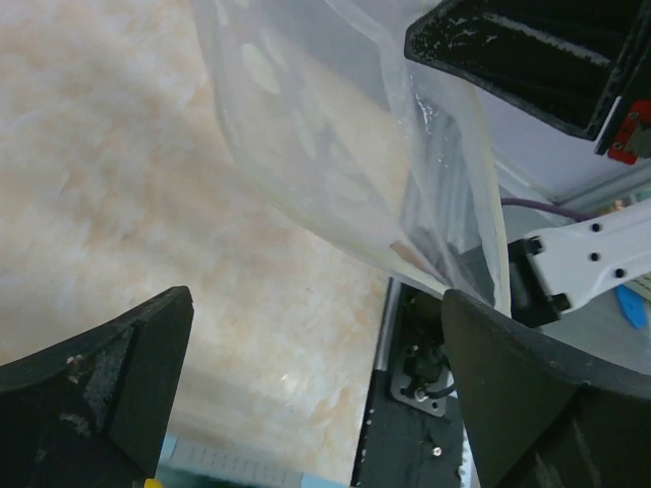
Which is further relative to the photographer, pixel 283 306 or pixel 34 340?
pixel 283 306

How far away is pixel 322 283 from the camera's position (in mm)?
423

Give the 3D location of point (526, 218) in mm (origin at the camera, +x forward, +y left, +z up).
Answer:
(649, -294, 38)

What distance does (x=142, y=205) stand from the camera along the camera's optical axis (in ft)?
1.161

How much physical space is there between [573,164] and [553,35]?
0.605m

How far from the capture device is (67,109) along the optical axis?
1.139ft

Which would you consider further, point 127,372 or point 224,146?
point 224,146

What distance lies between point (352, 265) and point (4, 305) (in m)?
0.294

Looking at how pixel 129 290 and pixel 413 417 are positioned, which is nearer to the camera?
pixel 129 290

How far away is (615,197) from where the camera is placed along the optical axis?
2.115 feet

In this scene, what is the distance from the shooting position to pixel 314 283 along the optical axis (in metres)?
0.417

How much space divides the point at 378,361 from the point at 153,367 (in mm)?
333

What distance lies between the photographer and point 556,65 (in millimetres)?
137

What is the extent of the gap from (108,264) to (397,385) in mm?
274

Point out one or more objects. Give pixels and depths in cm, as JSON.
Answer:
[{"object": "small red tag", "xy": [630, 146], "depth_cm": 12.1}]

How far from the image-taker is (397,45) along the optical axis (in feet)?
0.595

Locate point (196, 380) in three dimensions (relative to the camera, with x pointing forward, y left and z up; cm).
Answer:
(32.9, 9.7, -10.3)

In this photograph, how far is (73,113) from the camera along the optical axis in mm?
349
